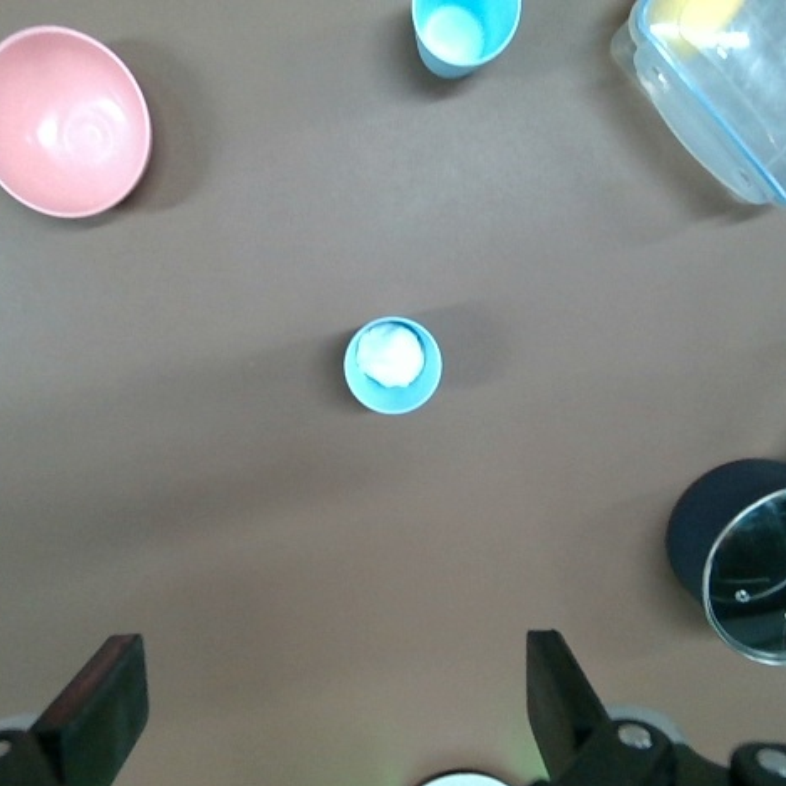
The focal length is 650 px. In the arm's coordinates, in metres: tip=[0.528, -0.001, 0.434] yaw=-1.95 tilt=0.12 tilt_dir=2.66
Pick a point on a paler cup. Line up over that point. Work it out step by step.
Paler cup: at (393, 362)
Where the gripper would land: (369, 363)
Offset right in the picture ≈ 0.022 m
Offset up in the picture ≈ 0.000 m
Picture right, in the arm's axes = (cos(yaw), sin(yaw)) = (cos(-1.95), sin(-1.95)) = (-0.370, -0.929)
Picture up, in the arm's axes = (-sin(yaw), cos(yaw)) = (0.929, -0.370)
Move = offset right * picture right + offset up * picture up = 0.022 * (-0.370, -0.929) + 0.000 * (0.929, -0.370) = (-0.008, -0.020) m
New position = tip + move = (0.528, -0.001) + (-0.008, -0.020) = (0.520, -0.021) m
Length of the move = sqrt((-0.008)^2 + (-0.020)^2) = 0.022 m
Already lined up (within 0.02 m)? 0.022 >= 0.02, so no
